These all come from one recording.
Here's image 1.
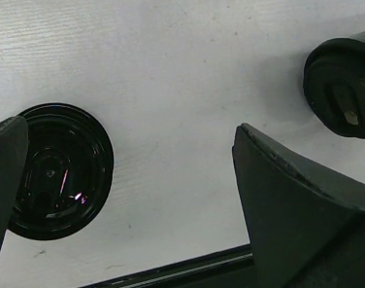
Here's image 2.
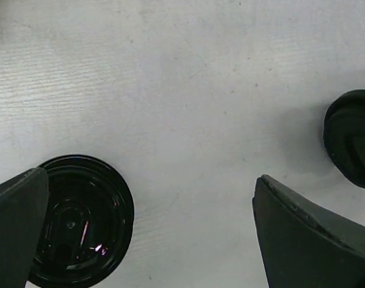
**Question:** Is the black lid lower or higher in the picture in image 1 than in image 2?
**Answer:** Higher

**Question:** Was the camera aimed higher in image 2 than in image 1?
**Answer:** Yes

